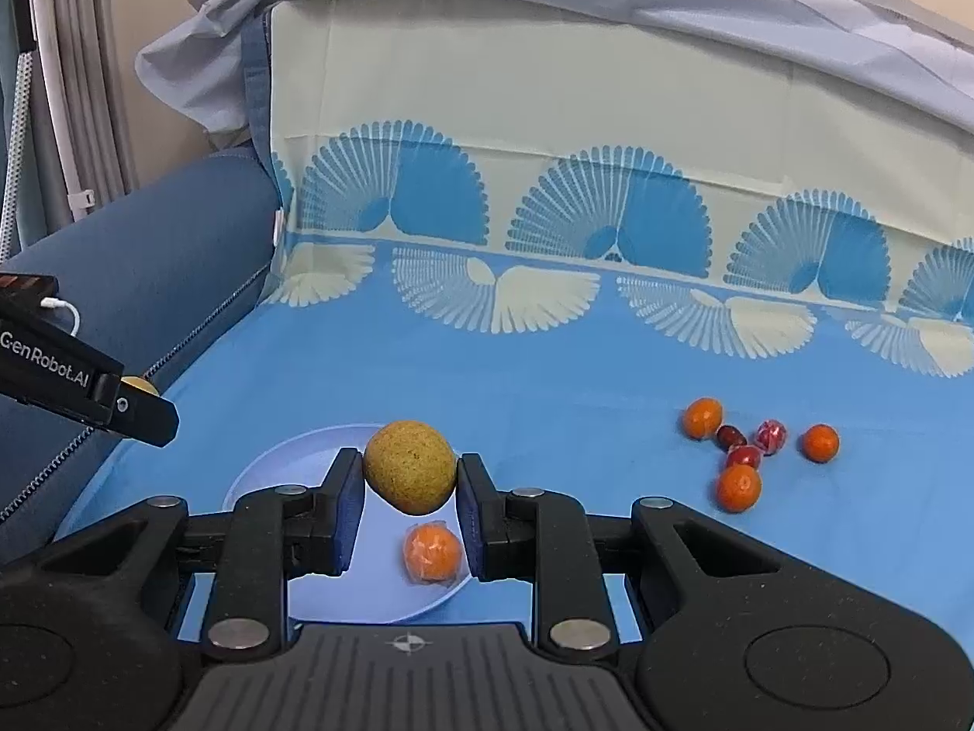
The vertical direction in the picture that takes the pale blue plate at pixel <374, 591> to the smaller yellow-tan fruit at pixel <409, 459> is up.
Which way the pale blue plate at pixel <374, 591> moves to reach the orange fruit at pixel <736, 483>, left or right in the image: right.
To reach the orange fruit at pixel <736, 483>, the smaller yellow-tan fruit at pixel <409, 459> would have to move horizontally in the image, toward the right.
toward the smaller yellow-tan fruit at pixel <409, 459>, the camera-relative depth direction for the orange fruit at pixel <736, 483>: closer
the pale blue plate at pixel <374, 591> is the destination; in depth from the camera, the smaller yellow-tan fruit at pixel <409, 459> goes farther
